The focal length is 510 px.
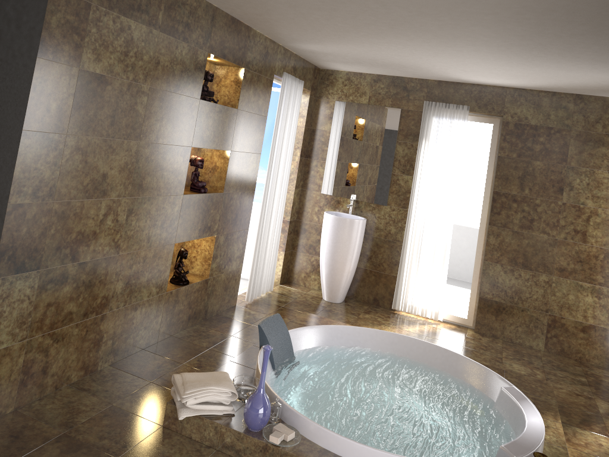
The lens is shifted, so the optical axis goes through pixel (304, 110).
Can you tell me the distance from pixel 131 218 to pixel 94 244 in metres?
0.32

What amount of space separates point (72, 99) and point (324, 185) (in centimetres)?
359

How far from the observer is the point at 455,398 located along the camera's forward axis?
3.41 metres

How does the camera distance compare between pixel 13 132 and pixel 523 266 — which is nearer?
pixel 13 132

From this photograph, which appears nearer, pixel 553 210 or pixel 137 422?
pixel 137 422

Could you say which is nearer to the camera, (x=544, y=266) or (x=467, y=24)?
(x=467, y=24)

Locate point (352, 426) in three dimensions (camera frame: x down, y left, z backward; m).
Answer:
(1.75, -0.27, -2.85)

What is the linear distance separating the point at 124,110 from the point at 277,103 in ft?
9.68

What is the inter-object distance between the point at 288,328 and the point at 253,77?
6.92 feet

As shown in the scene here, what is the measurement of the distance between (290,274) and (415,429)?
308 centimetres

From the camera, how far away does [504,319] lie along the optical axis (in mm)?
5053

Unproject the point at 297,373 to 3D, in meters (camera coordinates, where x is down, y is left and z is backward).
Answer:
(1.73, 0.05, -3.37)

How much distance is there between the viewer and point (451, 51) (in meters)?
4.12

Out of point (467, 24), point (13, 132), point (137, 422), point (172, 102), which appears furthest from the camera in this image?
point (172, 102)

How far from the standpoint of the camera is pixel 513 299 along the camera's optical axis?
5045 millimetres

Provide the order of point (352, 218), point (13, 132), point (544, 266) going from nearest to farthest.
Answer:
point (13, 132) → point (544, 266) → point (352, 218)

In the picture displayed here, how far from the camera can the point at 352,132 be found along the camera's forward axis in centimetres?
584

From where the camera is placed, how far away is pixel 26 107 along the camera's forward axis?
2.48 m

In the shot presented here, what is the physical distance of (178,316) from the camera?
155 inches

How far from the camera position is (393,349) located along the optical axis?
159 inches

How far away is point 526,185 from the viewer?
5131mm

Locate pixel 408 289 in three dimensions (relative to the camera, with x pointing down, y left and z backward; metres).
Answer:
(1.87, -1.08, -5.36)

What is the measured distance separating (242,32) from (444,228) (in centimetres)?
291
